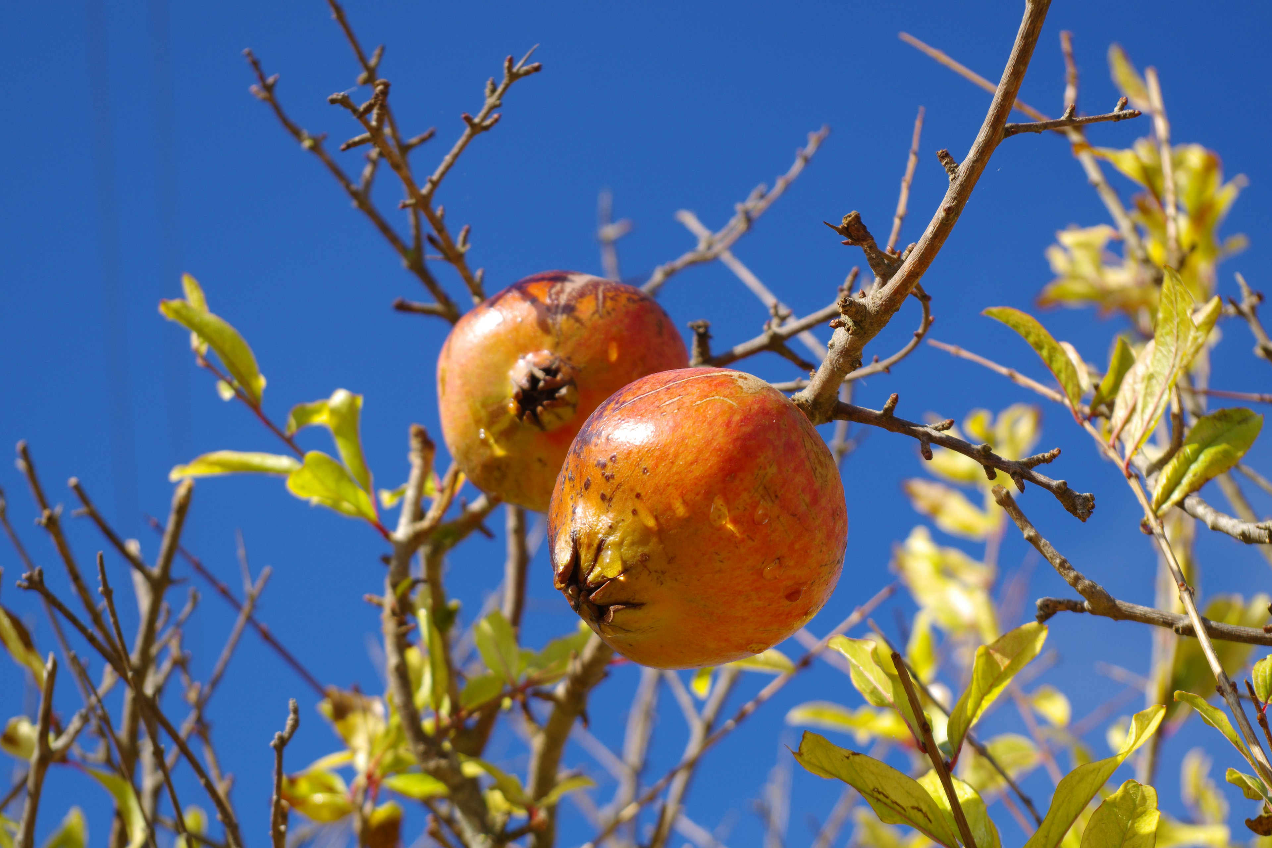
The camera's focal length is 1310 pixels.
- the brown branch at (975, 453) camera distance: 13.8 in
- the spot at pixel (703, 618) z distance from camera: 13.5 in
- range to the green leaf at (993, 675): 14.7 in
